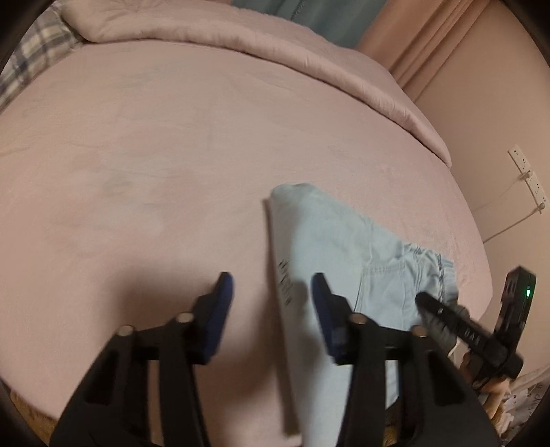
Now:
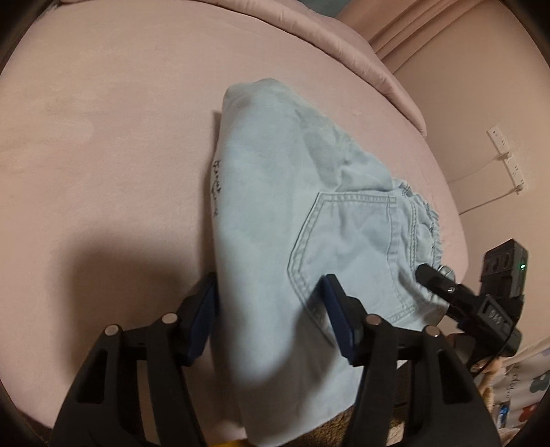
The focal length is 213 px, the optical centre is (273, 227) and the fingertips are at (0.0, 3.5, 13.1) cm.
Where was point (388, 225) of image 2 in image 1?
[402, 286]
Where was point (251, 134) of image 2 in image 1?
[305, 239]
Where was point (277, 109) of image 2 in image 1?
[319, 214]
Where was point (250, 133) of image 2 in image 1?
[305, 238]
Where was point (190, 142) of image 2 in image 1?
[249, 235]
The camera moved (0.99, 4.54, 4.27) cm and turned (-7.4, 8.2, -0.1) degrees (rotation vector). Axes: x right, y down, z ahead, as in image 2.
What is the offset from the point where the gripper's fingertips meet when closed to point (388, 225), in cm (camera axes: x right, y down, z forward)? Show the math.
Match in image 1: (402, 286)
Lens distortion: too large to triangulate
Estimated depth ≈ 16.5 cm
Right of the camera ≈ 9.9 cm
Down from the camera ≈ -0.1 cm
Offset = (right, down, depth) - fingertips = (9.9, -0.1, 16.5) - (0.0, 3.5, 13.1) = (9.9, -3.6, 3.4) cm
Is that point where the fingertips would close? no
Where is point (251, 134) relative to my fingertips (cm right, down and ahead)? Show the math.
Match in image 1: (305, 239)
Lens distortion: too large to triangulate
Estimated depth ≈ 11.4 cm
Right of the camera ≈ -1.3 cm
Down from the camera ≈ -5.4 cm
Offset = (right, down, depth) - fingertips = (-1.3, -5.4, 11.4) - (0.0, 3.5, 13.1) = (-1.3, -8.9, -1.7) cm
Is that point where the fingertips would close? no
